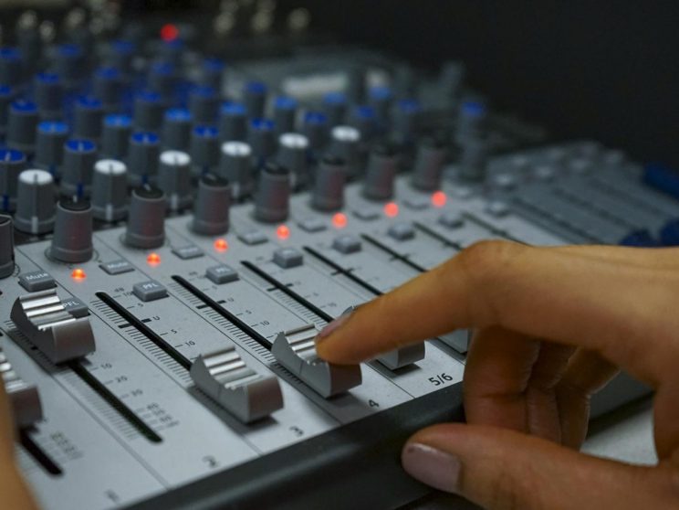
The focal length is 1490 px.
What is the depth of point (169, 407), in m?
0.297
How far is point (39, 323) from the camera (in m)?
0.300
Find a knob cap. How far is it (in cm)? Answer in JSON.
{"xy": [35, 202], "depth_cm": 35.0}
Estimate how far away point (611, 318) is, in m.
0.281
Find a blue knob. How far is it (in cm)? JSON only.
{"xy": [143, 158], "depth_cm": 38.2}
